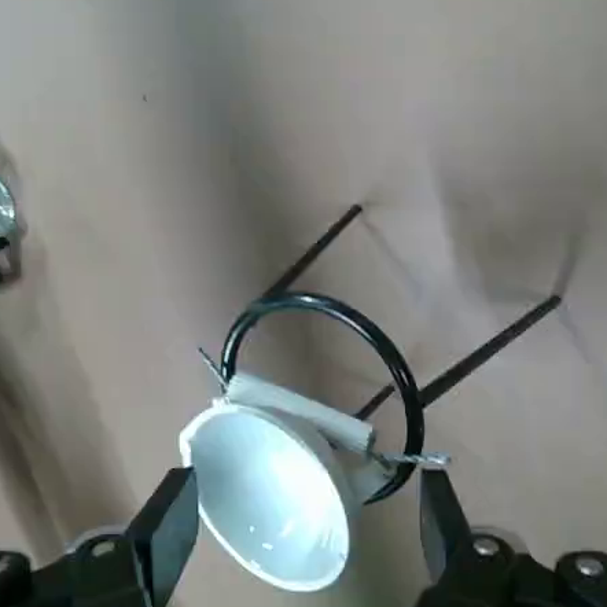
fingertip-to-clay triangle at pixel (300, 405) distance - 0.031 m
jaw tip to the crucible at pixel (268, 501) distance - 0.033 m
